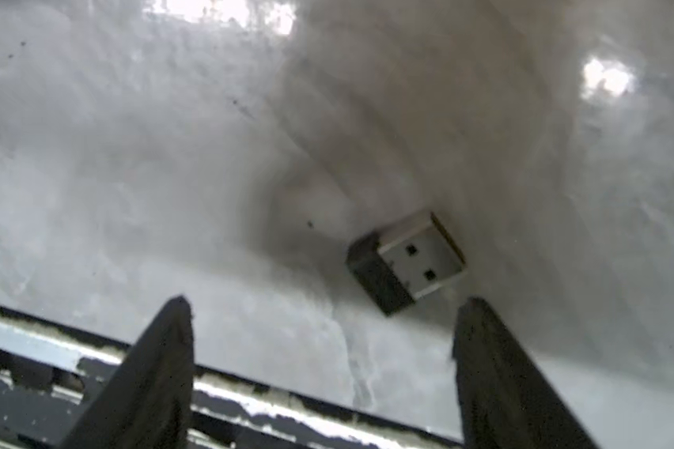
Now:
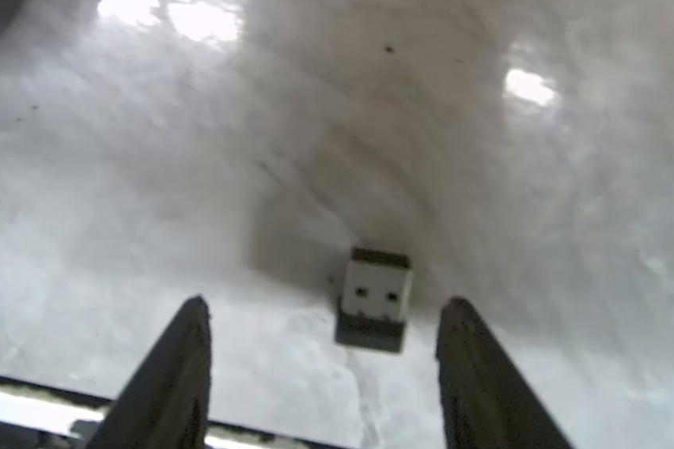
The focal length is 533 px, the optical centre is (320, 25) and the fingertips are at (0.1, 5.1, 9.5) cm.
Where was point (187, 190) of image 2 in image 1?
[166, 128]
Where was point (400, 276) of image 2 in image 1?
[381, 224]
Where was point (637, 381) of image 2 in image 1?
[648, 352]
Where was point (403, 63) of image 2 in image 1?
out of view
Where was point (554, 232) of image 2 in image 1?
[542, 177]
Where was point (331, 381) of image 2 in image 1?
[318, 332]
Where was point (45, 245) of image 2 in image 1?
[42, 182]
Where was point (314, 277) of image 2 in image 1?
[294, 222]
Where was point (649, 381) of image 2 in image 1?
[663, 353]
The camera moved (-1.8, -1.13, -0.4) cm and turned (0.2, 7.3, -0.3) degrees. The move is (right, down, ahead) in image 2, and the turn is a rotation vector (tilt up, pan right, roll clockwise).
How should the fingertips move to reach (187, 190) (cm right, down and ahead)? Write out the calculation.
Match in image 1: (166, 128)
Lens distortion: small
Corrected for the turn = (166, 128) rotated by (-0.2, -7.3, 0.3) degrees = (88, 134)
Disparity in x = 88 - 187 = -99 px
Pixels from centre = 88 - 320 = -232 px
Depth = (focal length × move right - pixels from centre × move ahead) / disparity = (533 × (-1.8) - (-232) × (-0.4)) / (-99) = (-959.4 - 92.8) / (-99) = -1052.2 / (-99) = 10.6 cm
Right of the camera ≈ -2.6 cm
Down from the camera ≈ 3.1 cm
From the fingertips = (right, down, depth) - fingertips = (-2.6, 3.1, 10.6) - (0.1, 5.1, 9.5) = (-2.7, -2.0, 1.1) cm
Is that point where the fingertips would close? no
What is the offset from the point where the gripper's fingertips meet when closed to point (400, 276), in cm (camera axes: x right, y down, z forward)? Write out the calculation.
Match in image 1: (381, 224)
Lens distortion: small
Corrected for the turn = (381, 224) rotated by (-0.2, -7.3, 0.3) degrees = (312, 225)
Disparity in x = 312 - 400 = -88 px
Pixels from centre = 312 - 320 = -8 px
Depth = (focal length × move right - pixels from centre × move ahead) / disparity = (533 × (-1.8) - (-8) × (-0.4)) / (-88) = (-959.4 - 3.2) / (-88) = -962.6 / (-88) = 10.9 cm
Right of the camera ≈ 1.6 cm
Down from the camera ≈ 4.8 cm
From the fingertips = (right, down, depth) - fingertips = (1.6, 4.8, 10.9) - (0.1, 5.1, 9.5) = (1.5, -0.3, 1.4) cm
Is that point where the fingertips would close? maybe
